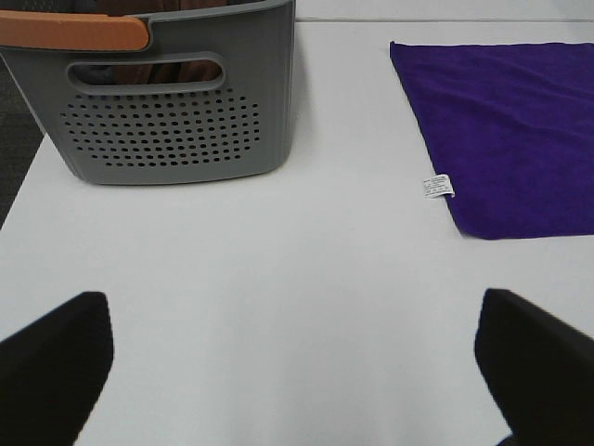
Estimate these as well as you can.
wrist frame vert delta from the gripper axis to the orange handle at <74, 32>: up: 7 cm
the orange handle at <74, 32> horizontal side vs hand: left
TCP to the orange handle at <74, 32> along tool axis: 24 cm
